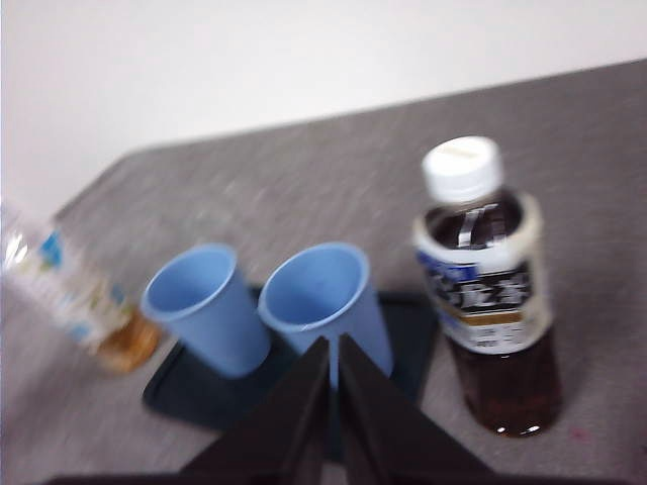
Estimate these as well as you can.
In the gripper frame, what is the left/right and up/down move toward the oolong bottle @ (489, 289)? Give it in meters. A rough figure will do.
It's 0.08 meters right and 0.03 meters down.
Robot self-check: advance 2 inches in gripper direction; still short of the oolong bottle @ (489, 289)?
yep
